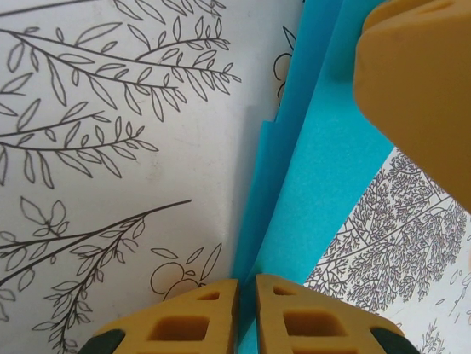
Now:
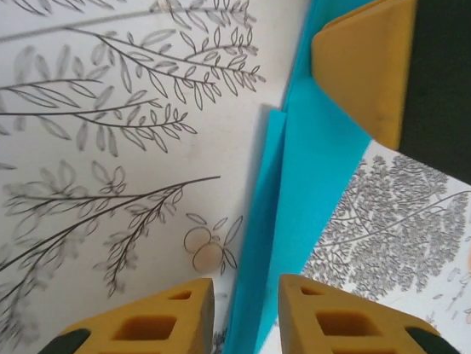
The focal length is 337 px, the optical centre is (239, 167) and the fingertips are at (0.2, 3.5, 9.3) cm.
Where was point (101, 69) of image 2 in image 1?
[22, 77]
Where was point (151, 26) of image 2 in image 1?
[87, 19]
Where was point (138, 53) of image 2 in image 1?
[72, 54]
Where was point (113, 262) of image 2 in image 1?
[60, 318]
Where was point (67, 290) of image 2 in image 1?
out of view
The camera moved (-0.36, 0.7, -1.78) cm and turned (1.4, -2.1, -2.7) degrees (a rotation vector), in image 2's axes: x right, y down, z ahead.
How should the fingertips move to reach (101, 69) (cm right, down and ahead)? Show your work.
In image 1: (22, 77)
Lens distortion: small
With the camera's turn undone = (22, 77) rotated by (-1.4, 2.1, 2.7) degrees = (45, 78)
Disparity in x = 45 - 101 = -56 px
Pixels from centre = 45 - 239 = -194 px
Depth = (focal length * move right - pixels from centre * move ahead) / disparity = (337 * (-0.36) - (-194) * (-1.78)) / (-56) = (-121.32 - 345.32) / (-56) = -466.64 / (-56) = 8.3 cm
Right of the camera = (x - centre x) * depth / focal length = (101 - 239) * 8.3 / 337 = -3.4 cm
Down from the camera = (y - centre y) * depth / focal length = (69 - 167) * 8.3 / 337 = -2.4 cm
From the fingertips = (right, down, depth) - fingertips = (-3.4, -2.4, 8.3) - (0.2, 3.5, 9.3) = (-3.6, -5.9, -1.0) cm
Between the fingers? no
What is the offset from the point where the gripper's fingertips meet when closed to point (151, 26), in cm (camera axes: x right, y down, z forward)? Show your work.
In image 1: (87, 19)
Lens distortion: small
With the camera's turn undone = (87, 19) rotated by (-1.4, 2.1, 2.7) degrees = (110, 24)
Disparity in x = 110 - 151 = -41 px
Pixels from centre = 110 - 239 = -129 px
Depth = (focal length * move right - pixels from centre * move ahead) / disparity = (337 * (-0.36) - (-129) * (-1.78)) / (-41) = (-121.32 - 229.62) / (-41) = -350.94 / (-41) = 8.6 cm
Right of the camera = (x - centre x) * depth / focal length = (151 - 239) * 8.6 / 337 = -2.2 cm
Down from the camera = (y - centre y) * depth / focal length = (26 - 167) * 8.6 / 337 = -3.6 cm
From the fingertips = (right, down, depth) - fingertips = (-2.2, -3.6, 8.6) - (0.2, 3.5, 9.3) = (-2.4, -7.1, -0.7) cm
Between the fingers? no
